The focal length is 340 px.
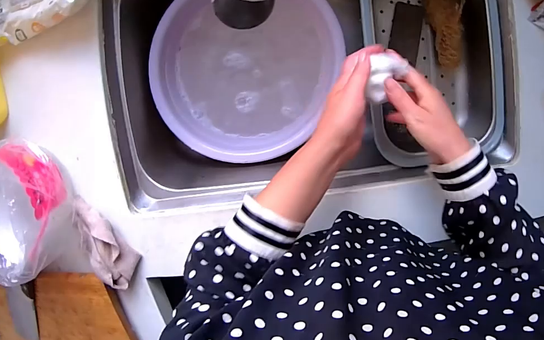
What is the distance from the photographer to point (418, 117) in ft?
1.069

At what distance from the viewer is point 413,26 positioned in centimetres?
50.8

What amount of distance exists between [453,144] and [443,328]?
189 millimetres

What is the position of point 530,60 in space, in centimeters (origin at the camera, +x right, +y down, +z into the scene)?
(38.9, -17.4, 39.5)

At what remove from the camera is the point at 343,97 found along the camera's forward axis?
0.331 meters

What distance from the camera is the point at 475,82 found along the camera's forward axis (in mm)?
489

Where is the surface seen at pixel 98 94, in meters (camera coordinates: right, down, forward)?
(-0.266, -0.107, 0.456)

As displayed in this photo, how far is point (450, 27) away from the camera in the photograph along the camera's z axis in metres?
0.460

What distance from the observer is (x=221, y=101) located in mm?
607

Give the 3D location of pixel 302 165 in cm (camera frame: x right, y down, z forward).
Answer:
(3.0, -0.5, 34.5)

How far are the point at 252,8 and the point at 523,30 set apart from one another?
0.428 meters

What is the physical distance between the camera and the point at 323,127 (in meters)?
0.344

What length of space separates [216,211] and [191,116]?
199 mm

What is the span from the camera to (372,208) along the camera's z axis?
1.517ft

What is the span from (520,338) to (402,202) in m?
0.302

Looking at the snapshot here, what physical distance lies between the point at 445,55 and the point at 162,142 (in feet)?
1.697

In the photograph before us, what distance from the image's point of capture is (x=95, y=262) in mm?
473
